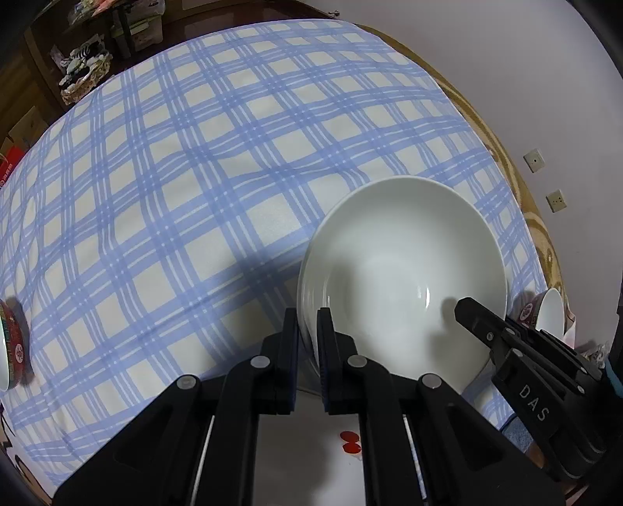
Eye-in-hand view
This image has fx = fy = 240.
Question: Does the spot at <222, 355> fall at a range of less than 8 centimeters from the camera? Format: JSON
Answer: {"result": false}

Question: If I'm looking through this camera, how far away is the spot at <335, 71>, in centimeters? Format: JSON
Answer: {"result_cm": 22.4}

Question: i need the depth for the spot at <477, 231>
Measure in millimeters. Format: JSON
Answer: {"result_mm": 130}

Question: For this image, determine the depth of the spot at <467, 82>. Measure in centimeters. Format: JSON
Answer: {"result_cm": 62.0}

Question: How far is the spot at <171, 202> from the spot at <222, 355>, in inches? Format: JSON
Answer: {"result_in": 4.7}

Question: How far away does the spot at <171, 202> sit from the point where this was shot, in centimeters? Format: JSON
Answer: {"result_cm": 15.8}

